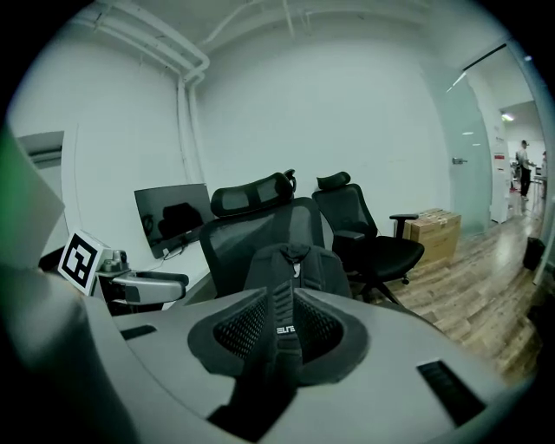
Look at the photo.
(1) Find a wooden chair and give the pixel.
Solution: not in the image
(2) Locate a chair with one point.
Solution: 260,221
